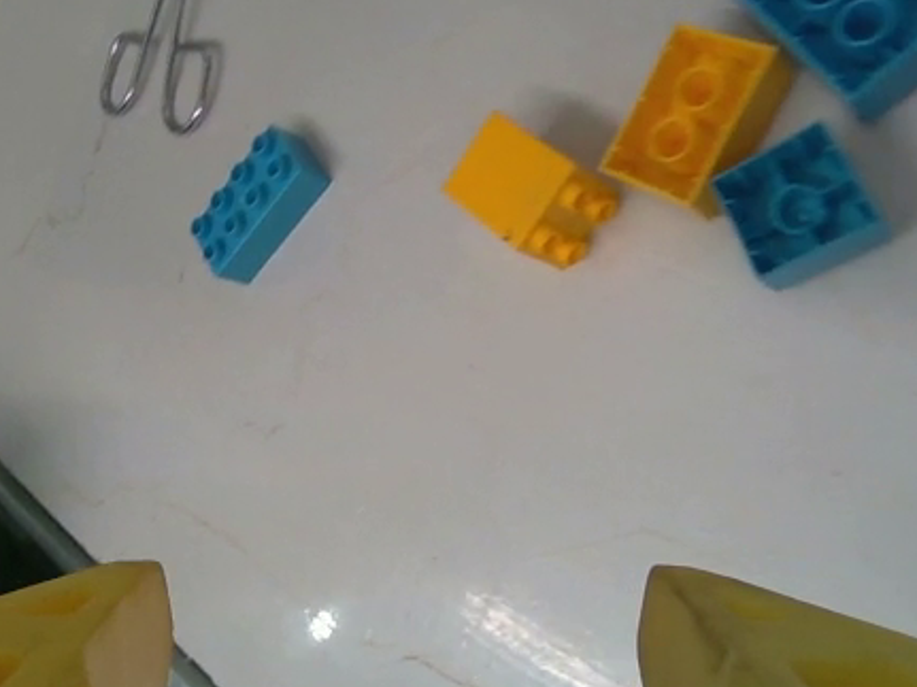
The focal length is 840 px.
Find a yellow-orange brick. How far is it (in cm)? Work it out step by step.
Position in the image: (718, 88)
Opposite edges: (659, 192), (742, 41)
Size in pixels = sqrt((742 - 659)^2 + (192 - 41)^2) = 172 px
Actual size ≈ 4.7 cm
Depth = focal length * actual size / size in pixels = 840 * 4.7 / 172 = 23.0 cm
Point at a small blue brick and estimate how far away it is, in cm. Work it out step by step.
Position in the image: (803, 211)
Opposite edges: (769, 150), (831, 267)
Size in pixels = sqrt((831 - 769)^2 + (267 - 150)^2) = 132 px
Actual size ≈ 3.5 cm
Depth = focal length * actual size / size in pixels = 840 * 3.5 / 132 = 22.3 cm
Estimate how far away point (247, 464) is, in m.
0.360
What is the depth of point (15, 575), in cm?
44.8
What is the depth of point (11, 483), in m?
0.478
